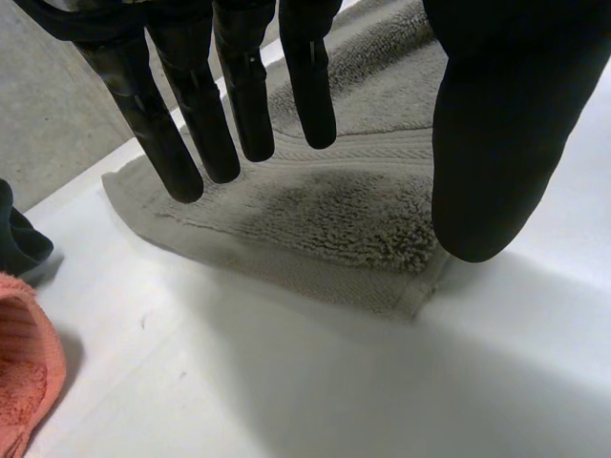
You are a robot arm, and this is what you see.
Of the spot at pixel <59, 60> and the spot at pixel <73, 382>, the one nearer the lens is the spot at pixel <73, 382>.
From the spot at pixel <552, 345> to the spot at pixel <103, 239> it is 11.3 in.
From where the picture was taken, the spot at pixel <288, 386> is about 4.6 in away.
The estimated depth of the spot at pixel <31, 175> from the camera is 21.8 in.
